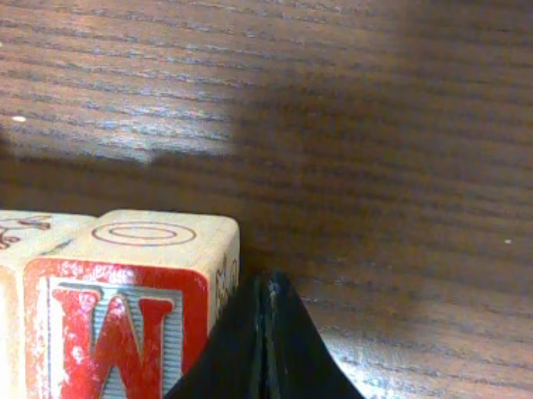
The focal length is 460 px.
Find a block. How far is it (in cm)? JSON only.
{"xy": [126, 292], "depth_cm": 7.2}
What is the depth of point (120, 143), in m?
0.099
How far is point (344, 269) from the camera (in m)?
0.096
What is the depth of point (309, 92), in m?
0.093
